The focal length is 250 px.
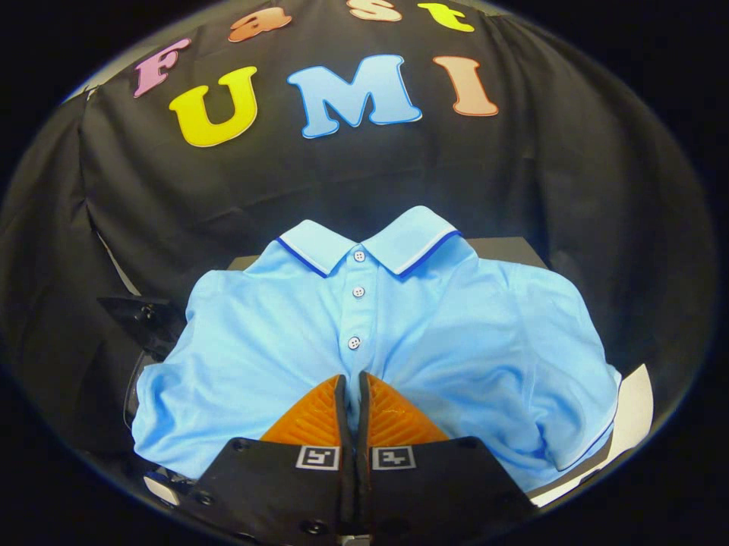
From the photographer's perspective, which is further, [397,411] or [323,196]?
[323,196]

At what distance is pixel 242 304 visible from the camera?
204 mm

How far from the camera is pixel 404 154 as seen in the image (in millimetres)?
659

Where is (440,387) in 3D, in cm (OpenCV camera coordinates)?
(4.4, 7.4, 12.3)

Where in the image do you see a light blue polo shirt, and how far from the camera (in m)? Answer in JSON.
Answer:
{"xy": [459, 334], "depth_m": 0.152}

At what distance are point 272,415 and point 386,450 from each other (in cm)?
9.2

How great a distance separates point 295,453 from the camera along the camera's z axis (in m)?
0.058

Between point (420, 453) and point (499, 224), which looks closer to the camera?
point (420, 453)

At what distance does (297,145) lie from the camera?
2.097ft

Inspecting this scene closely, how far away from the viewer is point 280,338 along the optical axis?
0.173m

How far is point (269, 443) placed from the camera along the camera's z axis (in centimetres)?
6.2

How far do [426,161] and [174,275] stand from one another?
1.026m

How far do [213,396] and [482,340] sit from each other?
0.189 meters

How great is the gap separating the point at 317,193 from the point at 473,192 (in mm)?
510

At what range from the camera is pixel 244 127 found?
57.5cm

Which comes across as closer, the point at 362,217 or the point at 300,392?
the point at 300,392

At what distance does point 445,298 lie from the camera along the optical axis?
0.180m

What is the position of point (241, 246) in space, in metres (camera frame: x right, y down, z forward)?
(-0.441, -0.116, 0.819)
